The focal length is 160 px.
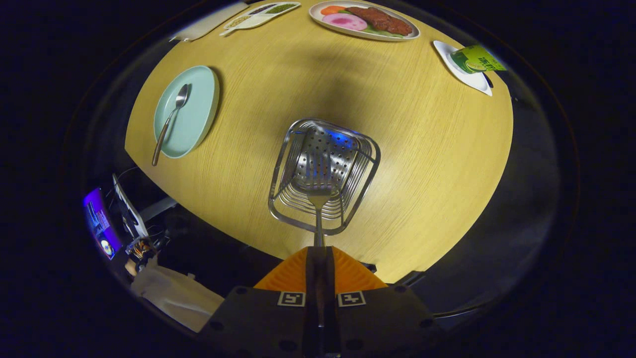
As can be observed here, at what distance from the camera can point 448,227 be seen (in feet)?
0.80

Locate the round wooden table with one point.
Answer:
(427, 164)

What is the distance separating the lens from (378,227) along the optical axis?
0.25 meters

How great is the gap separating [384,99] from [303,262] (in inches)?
9.24

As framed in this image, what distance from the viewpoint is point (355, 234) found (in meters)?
0.26

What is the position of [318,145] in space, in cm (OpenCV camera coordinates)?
(-0.5, -5.7, 19.7)

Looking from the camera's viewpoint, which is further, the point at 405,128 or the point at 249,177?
the point at 249,177

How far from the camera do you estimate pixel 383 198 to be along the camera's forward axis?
0.762 feet

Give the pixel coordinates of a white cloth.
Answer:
(174,294)

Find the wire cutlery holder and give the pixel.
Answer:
[325,174]

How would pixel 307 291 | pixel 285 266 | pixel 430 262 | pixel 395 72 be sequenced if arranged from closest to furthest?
pixel 307 291
pixel 285 266
pixel 395 72
pixel 430 262

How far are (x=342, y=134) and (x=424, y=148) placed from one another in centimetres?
12.5

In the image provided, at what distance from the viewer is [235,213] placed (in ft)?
0.90

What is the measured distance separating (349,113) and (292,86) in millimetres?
91

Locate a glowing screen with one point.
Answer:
(101, 226)

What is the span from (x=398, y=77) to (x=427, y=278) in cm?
53.0

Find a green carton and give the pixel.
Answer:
(477, 58)

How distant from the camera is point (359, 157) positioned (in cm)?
20.2

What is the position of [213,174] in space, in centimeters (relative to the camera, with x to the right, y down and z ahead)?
(-19.4, -2.3, 24.6)

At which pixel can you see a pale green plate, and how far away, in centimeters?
[196, 119], 20.0 centimeters

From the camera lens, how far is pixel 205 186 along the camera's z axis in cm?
25.9

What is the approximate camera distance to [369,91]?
0.18 metres

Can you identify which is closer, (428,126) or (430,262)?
(428,126)
